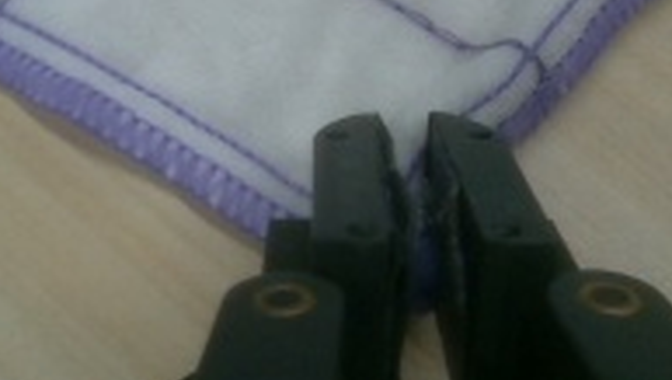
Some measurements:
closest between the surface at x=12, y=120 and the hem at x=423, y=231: The hem at x=423, y=231.
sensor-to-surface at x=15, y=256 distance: 12 centimetres.
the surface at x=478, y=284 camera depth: 8 centimetres.
